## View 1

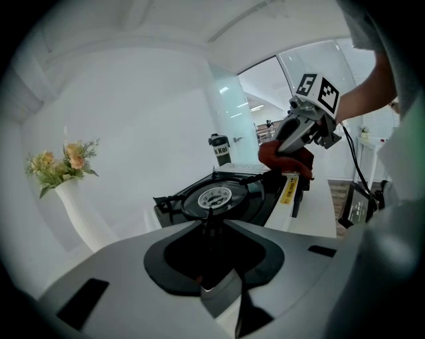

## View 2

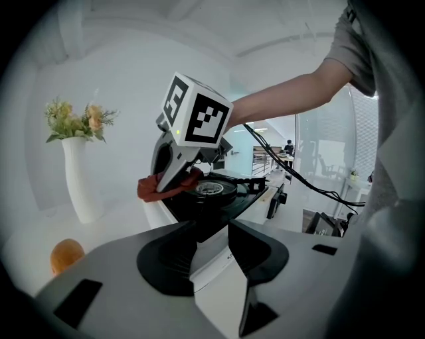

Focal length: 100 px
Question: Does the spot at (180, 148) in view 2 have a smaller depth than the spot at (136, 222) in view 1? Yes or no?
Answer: yes

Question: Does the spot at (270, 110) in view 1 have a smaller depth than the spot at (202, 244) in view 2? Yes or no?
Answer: no

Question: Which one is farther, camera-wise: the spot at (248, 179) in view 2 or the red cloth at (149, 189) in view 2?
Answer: the spot at (248, 179) in view 2

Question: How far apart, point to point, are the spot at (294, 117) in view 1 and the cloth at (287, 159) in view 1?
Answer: about 10.1 cm

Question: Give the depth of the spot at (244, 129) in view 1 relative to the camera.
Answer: about 168.1 cm

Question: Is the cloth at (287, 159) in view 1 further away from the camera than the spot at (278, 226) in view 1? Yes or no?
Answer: yes

